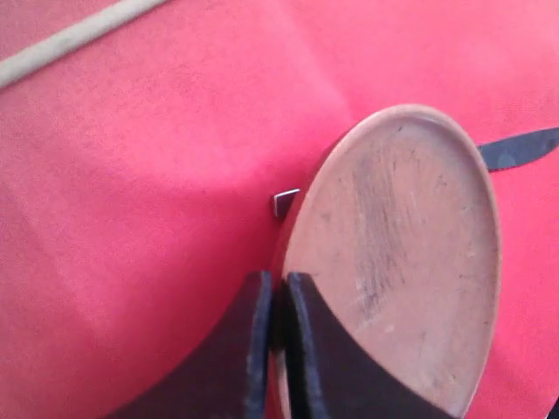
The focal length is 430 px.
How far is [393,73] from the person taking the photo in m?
0.195

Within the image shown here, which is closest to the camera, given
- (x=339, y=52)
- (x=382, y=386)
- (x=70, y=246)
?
(x=382, y=386)

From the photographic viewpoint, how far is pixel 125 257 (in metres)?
0.137

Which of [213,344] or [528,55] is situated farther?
[528,55]

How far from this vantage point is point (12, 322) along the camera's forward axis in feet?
0.400

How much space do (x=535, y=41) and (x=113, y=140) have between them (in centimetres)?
24.1

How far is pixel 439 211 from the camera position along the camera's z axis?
174mm

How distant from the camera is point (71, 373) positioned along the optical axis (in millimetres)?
129

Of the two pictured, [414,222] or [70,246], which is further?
[414,222]

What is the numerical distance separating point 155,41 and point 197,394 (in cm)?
11.5

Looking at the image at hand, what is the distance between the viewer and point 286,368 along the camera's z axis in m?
0.095

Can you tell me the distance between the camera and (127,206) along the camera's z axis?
0.450 ft

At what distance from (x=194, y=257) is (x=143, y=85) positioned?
5.9 cm

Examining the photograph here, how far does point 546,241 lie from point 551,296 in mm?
34

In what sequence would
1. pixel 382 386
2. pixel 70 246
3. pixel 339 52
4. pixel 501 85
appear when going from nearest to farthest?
pixel 382 386
pixel 70 246
pixel 339 52
pixel 501 85

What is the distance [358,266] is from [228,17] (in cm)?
10.0

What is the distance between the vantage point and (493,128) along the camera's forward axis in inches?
9.08

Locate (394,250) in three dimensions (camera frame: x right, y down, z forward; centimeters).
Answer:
(4.3, 2.2, 16.0)

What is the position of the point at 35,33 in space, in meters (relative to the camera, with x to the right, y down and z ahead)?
(-0.070, -0.045, 0.125)

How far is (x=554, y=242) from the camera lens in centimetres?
26.2

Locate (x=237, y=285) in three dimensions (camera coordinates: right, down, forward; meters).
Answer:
(-0.015, 0.035, 0.157)

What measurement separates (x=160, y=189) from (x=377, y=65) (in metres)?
0.110

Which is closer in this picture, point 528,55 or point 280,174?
point 280,174
